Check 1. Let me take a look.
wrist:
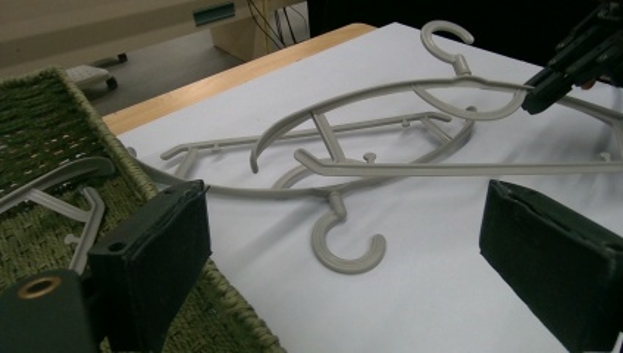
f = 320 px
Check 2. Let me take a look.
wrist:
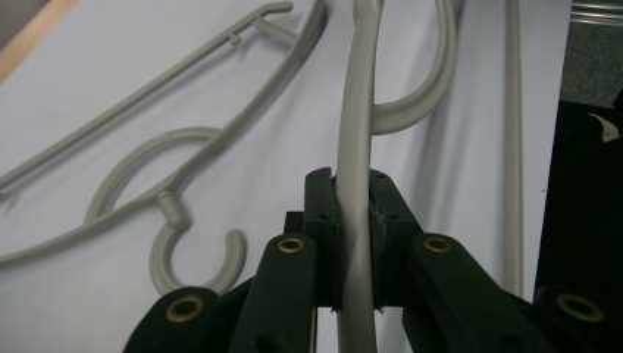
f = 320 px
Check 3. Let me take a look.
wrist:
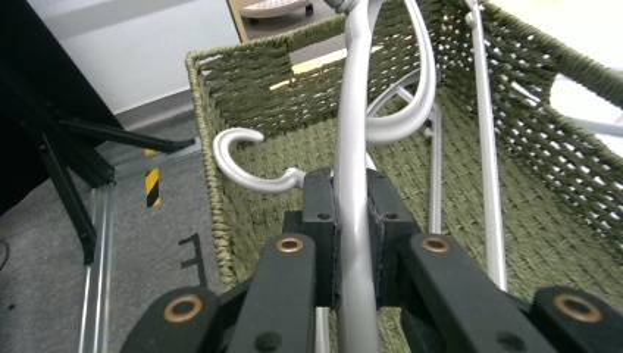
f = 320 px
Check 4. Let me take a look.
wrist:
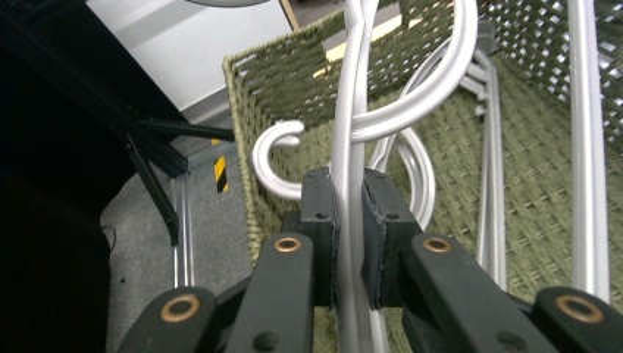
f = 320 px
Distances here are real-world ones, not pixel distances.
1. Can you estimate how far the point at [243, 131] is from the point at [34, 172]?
Approximately 113.5 cm
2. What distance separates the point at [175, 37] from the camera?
Approximately 123.7 cm
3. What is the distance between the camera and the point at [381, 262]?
Approximately 8.0 cm
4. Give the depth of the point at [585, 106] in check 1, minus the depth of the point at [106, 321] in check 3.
-54.7 cm
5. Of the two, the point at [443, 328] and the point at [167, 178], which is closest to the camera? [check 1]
The point at [443, 328]
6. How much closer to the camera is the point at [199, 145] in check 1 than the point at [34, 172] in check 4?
64.4 cm
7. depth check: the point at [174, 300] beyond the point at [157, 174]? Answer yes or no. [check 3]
No
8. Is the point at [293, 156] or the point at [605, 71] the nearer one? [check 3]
The point at [605, 71]
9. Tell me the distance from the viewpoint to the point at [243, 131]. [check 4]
Approximately 23.4 cm
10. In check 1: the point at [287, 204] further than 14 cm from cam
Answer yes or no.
Yes
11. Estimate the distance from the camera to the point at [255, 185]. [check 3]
Approximately 20.1 cm
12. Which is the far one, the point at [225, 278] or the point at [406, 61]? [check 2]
The point at [406, 61]
